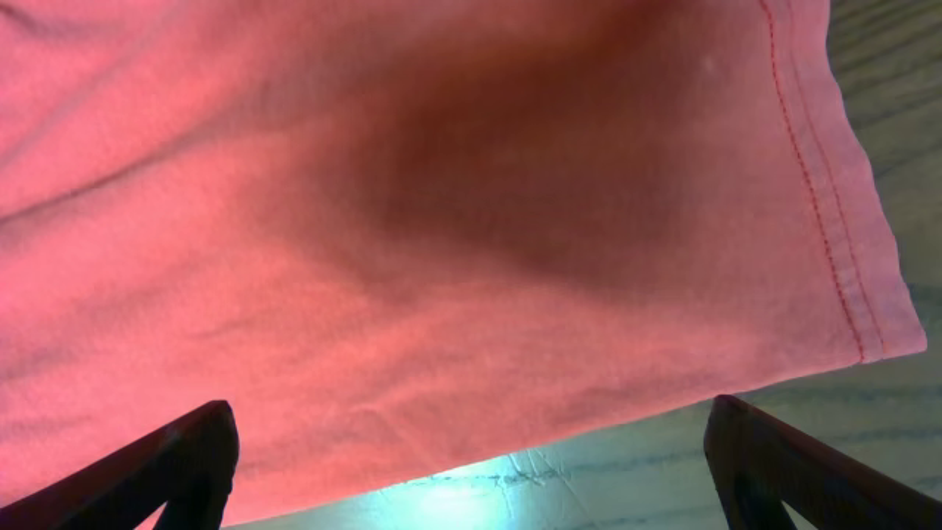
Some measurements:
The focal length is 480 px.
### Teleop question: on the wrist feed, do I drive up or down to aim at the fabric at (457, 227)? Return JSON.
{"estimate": "up"}

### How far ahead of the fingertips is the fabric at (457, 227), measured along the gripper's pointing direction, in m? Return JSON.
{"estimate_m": 0.076}

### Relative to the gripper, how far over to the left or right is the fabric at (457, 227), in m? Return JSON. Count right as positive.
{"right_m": -0.004}

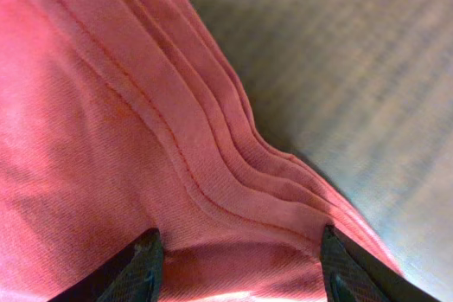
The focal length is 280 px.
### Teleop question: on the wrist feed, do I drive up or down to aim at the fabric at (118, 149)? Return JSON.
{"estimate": "up"}

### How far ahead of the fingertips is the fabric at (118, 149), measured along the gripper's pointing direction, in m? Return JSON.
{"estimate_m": 0.011}

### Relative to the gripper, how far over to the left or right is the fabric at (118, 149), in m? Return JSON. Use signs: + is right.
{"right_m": -0.040}

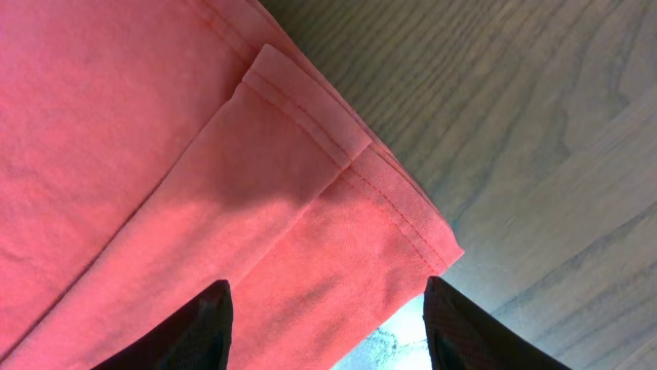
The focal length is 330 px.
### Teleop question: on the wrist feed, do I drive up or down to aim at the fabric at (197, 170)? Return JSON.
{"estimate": "up"}

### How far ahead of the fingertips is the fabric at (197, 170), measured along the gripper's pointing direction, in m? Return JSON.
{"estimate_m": 0.069}

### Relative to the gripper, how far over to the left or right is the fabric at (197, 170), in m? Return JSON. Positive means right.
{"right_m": -0.059}

